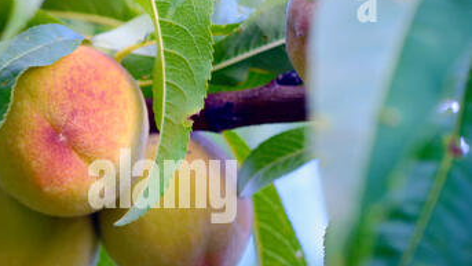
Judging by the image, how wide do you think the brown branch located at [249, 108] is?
0.014 m
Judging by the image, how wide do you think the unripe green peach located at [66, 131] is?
0.062 m
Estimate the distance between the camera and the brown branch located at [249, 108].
0.473 m
